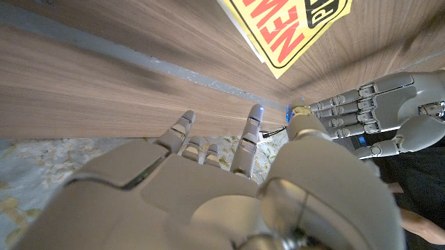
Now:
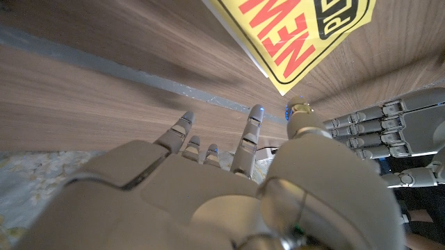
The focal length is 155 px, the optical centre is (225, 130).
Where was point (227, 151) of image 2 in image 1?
[221, 136]
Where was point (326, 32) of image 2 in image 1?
[313, 22]
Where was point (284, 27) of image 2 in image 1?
[279, 17]
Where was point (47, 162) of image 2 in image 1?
[53, 149]
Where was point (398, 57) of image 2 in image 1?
[373, 43]
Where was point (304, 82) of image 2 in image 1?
[294, 67]
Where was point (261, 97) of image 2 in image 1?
[255, 81]
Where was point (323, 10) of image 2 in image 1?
[311, 3]
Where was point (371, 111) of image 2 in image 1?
[350, 94]
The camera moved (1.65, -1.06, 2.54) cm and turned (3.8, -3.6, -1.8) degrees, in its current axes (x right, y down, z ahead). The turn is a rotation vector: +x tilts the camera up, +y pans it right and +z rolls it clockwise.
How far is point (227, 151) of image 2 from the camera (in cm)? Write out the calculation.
Same point in image 1: (221, 136)
Lens distortion: small
Corrected for the turn = (221, 136) rotated by (-3.8, 3.6, 1.8) degrees = (230, 146)
Shift in y = 146 - 151 = -5 px, too small to triangulate
Depth ≈ 59.3 cm
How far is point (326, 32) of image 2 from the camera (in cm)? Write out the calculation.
Same point in image 1: (313, 22)
Lens distortion: small, but non-square pixels can throw off triangulation
Depth ≈ 15.0 cm
